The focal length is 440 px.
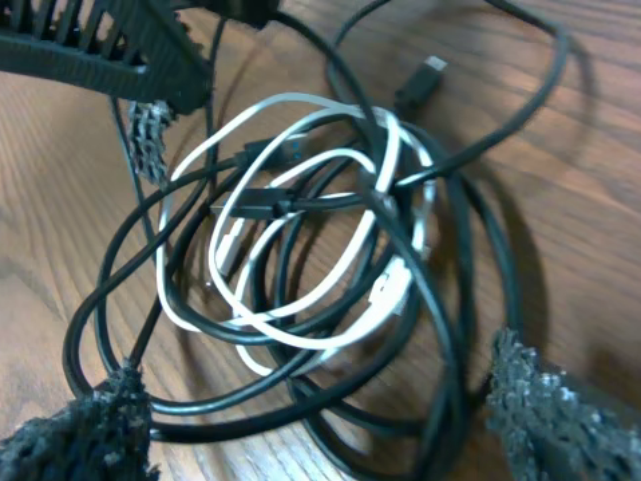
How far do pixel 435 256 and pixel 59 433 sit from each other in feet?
0.423

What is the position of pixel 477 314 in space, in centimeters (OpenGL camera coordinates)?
(5.2, -2.4, -14.6)

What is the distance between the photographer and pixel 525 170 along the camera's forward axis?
166 mm

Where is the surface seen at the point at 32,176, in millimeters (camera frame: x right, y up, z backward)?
(-212, 47, -310)

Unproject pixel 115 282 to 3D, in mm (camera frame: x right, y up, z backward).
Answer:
(-96, -19, -200)

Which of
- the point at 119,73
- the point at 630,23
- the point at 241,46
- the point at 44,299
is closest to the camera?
the point at 119,73

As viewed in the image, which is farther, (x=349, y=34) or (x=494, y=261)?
(x=349, y=34)

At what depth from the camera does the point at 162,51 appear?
9.9 cm

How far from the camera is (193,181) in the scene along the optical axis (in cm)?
22.0

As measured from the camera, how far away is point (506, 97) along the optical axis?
7.36 inches

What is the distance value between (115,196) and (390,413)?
20.5cm

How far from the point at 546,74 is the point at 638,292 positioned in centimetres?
10.1

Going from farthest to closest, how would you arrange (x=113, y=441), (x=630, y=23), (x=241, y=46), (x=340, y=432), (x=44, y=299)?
(x=241, y=46), (x=44, y=299), (x=630, y=23), (x=340, y=432), (x=113, y=441)

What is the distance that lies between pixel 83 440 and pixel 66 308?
0.591ft

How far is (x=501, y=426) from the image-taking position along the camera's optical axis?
0.079 meters

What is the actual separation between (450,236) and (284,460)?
9.8 cm

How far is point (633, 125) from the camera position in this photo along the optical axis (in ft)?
0.523

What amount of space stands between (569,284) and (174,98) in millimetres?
130

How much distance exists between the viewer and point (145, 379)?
18.2cm

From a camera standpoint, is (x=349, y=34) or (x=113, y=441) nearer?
(x=113, y=441)

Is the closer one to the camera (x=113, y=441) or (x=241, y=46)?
(x=113, y=441)

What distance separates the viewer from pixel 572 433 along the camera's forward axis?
66 mm

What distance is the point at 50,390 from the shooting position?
0.652 feet
